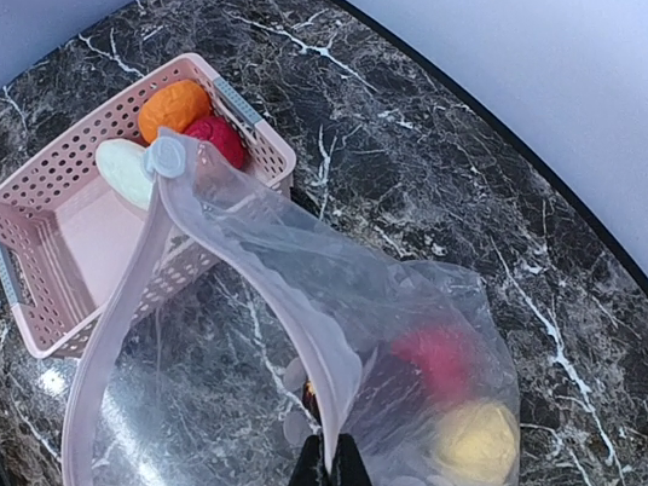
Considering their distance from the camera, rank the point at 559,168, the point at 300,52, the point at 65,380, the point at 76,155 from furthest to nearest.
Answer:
the point at 300,52 → the point at 559,168 → the point at 76,155 → the point at 65,380

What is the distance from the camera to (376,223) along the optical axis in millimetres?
419

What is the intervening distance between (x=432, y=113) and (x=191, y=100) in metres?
0.279

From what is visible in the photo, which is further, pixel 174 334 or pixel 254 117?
pixel 174 334

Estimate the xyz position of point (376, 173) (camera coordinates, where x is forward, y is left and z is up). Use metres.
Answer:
(0.442, -0.057, 0.075)

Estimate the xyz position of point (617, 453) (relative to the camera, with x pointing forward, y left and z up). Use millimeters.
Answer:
(317, -304, -220)

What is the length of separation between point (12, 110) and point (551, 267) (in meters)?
0.783

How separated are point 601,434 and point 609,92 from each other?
34.8 cm

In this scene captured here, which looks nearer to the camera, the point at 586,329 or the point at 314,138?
the point at 586,329

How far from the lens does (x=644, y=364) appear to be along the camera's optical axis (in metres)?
0.351

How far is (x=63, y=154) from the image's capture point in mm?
387

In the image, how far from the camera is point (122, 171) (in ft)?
1.276

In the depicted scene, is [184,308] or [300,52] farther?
[300,52]

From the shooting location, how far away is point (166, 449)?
1.205ft

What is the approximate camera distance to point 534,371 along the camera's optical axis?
1.171 ft

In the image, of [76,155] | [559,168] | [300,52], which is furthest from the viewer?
[300,52]

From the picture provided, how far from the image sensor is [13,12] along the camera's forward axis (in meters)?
0.474

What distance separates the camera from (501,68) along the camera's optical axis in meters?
0.434

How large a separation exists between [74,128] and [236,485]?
0.398 metres

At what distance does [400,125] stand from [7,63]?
665mm

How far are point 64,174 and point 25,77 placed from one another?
314 mm

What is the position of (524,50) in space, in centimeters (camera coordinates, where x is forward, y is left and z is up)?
(38.9, -22.2, 21.4)

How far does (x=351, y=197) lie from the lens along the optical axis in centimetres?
43.0
